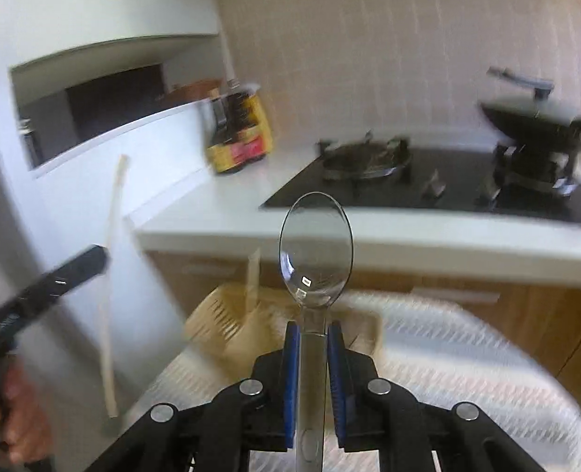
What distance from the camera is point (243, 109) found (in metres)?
0.866

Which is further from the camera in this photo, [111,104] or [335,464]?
[111,104]

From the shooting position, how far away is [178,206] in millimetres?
720

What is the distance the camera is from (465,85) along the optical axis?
658 millimetres

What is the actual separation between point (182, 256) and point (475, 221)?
0.589m

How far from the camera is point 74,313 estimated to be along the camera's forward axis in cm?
49.6

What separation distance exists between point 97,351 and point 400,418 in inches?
29.45

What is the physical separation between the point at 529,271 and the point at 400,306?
20.8cm

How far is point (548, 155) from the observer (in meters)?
0.388

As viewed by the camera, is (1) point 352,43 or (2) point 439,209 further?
(1) point 352,43

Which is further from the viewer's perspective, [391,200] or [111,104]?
[111,104]

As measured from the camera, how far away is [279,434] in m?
0.063

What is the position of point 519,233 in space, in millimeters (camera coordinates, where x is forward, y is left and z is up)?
(322, -332, 12)

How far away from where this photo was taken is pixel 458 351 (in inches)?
12.10

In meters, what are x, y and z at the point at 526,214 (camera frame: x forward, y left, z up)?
(0.353, -0.381, 0.046)

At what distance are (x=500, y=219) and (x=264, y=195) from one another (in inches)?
18.55

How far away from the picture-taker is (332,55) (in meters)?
0.788
